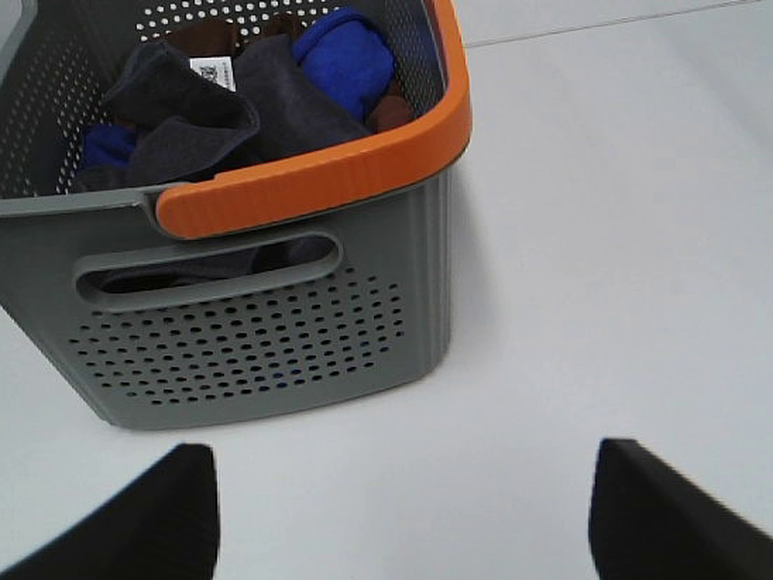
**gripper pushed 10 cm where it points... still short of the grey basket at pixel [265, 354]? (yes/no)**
Yes

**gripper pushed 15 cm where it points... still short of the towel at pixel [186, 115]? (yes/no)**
Yes

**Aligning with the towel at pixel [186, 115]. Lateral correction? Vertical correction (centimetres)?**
Left: 13.0 cm / up: 2.9 cm

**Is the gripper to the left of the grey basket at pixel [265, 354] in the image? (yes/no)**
No

